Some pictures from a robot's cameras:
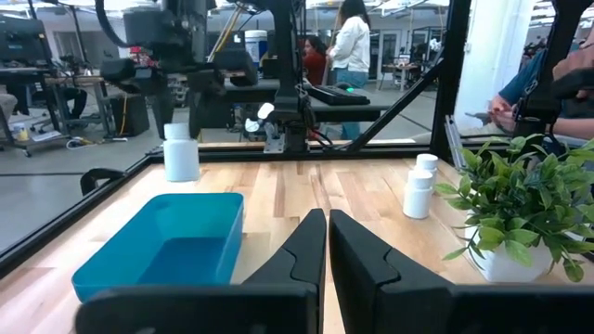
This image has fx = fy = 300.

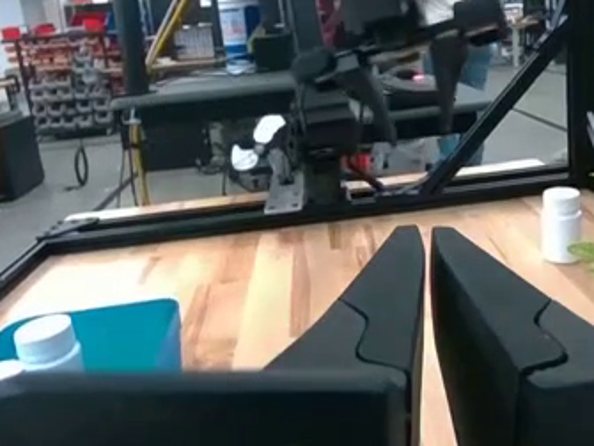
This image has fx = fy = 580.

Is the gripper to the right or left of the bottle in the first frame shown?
right
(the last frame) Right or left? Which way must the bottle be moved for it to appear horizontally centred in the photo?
right
